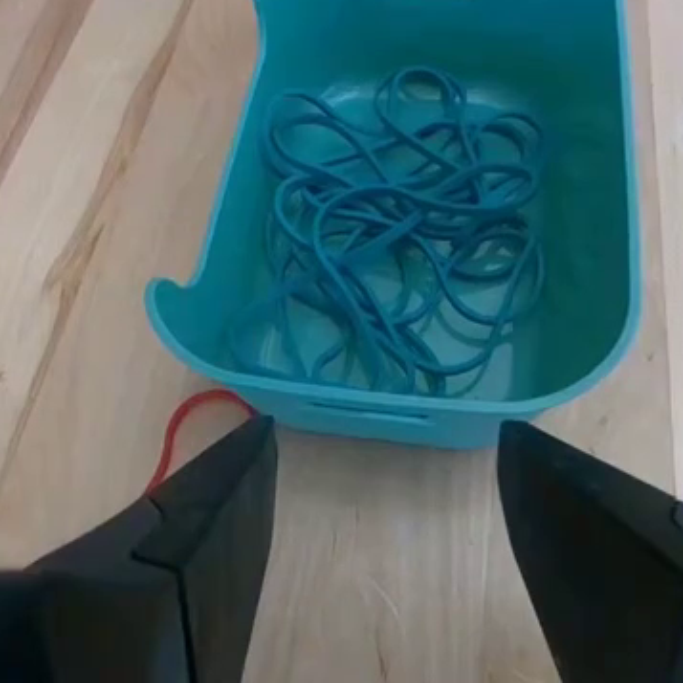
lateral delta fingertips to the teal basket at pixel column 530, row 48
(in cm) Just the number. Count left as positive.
-5.5
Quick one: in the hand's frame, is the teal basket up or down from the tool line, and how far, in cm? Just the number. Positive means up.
7.5
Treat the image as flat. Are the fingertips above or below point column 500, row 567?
above
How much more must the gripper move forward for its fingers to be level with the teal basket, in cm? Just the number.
12.6
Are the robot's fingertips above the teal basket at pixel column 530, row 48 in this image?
no
